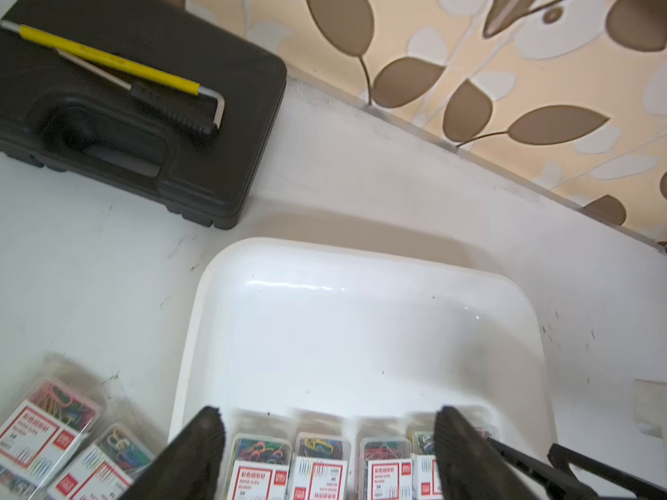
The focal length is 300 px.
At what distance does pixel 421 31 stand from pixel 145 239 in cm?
38.2

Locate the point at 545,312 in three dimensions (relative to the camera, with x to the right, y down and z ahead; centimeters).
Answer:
(30.4, 8.5, 43.3)

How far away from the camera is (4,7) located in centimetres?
31.8

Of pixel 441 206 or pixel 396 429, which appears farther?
pixel 441 206

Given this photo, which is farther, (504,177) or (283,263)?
(504,177)

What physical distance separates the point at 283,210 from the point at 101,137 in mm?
182

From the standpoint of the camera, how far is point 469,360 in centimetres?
36.9

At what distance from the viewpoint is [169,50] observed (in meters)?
0.29

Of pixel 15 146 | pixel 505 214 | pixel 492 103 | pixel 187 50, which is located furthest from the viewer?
pixel 505 214

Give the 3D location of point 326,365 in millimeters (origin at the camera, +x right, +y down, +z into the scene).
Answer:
(-7, 113, 314)

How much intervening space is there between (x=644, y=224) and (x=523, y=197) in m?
0.27

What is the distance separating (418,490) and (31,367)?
14.00 inches

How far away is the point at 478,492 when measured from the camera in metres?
0.07

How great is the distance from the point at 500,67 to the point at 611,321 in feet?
1.31

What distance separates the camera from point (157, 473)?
66 mm

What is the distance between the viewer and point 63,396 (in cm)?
23.1

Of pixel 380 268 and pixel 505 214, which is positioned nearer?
pixel 380 268

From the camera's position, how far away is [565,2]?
1.020ft

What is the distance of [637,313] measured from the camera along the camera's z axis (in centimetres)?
49.5

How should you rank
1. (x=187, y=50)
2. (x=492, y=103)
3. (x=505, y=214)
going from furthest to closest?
(x=505, y=214)
(x=492, y=103)
(x=187, y=50)

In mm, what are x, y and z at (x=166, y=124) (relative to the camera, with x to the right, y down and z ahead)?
(-150, -105, 268)

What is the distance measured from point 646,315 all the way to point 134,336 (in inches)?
29.11

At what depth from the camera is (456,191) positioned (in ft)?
1.47
